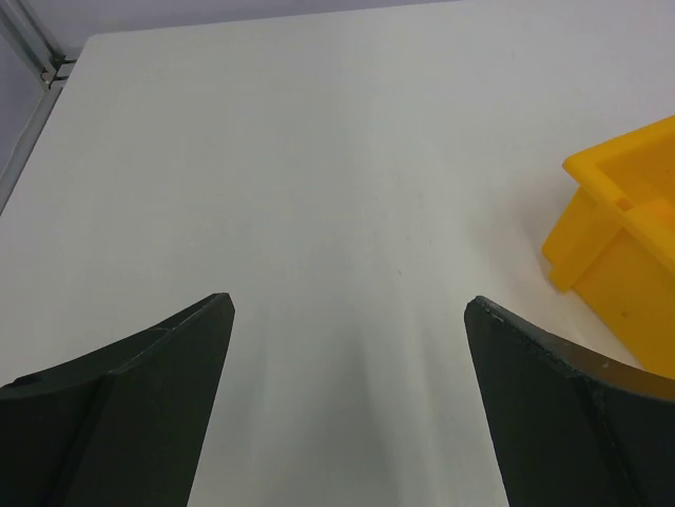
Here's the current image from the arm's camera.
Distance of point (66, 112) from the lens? 377 mm
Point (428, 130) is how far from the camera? 332 mm
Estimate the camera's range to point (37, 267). 282 mm
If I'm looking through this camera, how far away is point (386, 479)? 200 mm
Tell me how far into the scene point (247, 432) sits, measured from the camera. 215 mm
